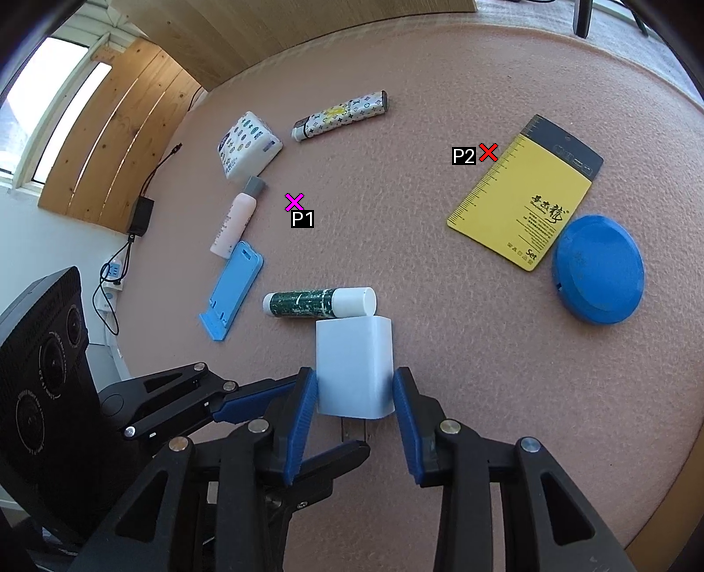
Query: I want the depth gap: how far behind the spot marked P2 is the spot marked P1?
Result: Just about 2.5 inches.
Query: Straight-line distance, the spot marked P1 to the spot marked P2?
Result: That's roughly 5.2 inches.
